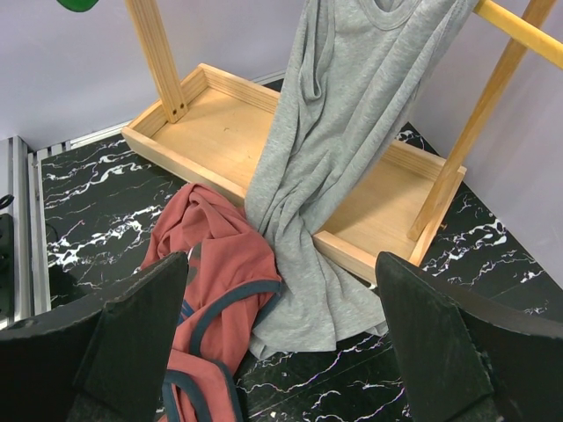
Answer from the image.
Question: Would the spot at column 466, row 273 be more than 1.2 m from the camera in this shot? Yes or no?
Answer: No.

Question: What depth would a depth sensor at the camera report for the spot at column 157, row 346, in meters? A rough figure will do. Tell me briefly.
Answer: About 0.11 m from the camera.

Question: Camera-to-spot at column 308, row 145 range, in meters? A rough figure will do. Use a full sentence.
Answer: The camera is 0.51 m from the spot at column 308, row 145.

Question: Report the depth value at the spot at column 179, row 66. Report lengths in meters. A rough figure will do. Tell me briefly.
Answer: 0.75 m from the camera.

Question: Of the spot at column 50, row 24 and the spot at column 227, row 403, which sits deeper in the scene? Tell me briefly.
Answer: The spot at column 50, row 24 is more distant.

